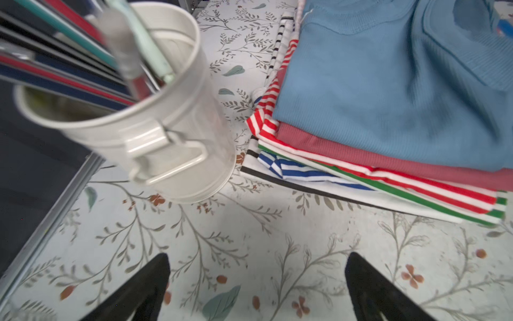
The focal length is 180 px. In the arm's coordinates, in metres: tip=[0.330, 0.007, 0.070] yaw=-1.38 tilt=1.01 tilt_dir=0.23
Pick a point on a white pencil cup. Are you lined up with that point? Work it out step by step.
White pencil cup: at (166, 138)
Spot straight below the gripper: (262, 266)
Offset right in the image ≈ -0.042 m
Offset up in the image ≈ 0.050 m
Image right, in the arm's axes = (cos(yaw), sin(yaw)) = (cos(-1.38), sin(-1.38)) = (0.190, -0.982)
Image up, in the arm's axes = (-sin(yaw), cos(yaw)) = (0.982, 0.190)
Move = offset right * image right + offset up * image up = -0.042 * (0.190, -0.982) + 0.050 * (0.982, 0.190) = (0.041, 0.051) m
New position = tip + move = (0.330, 0.007) + (0.041, 0.051) = (0.371, 0.058) m
Length of the move = sqrt(0.041^2 + 0.051^2) = 0.065 m
Lined up (within 0.02 m)? 0.065 >= 0.02, so no
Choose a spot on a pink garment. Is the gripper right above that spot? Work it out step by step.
Pink garment: at (291, 135)
Spot straight below the gripper: (262, 266)
Offset right in the image ≈ 0.028 m
Offset up in the image ≈ 0.086 m
Image right, in the arm's axes = (cos(yaw), sin(yaw)) = (cos(-1.38), sin(-1.38)) = (0.190, -0.982)
Image up, in the arm's axes = (-sin(yaw), cos(yaw)) = (0.982, 0.190)
Move = offset right * image right + offset up * image up = 0.028 * (0.190, -0.982) + 0.086 * (0.982, 0.190) = (0.090, -0.011) m
New position = tip + move = (0.330, 0.007) + (0.090, -0.011) = (0.420, -0.004) m
Length of the move = sqrt(0.090^2 + (-0.011)^2) = 0.091 m
Lined up (within 0.02 m)? 0.091 >= 0.02, so no
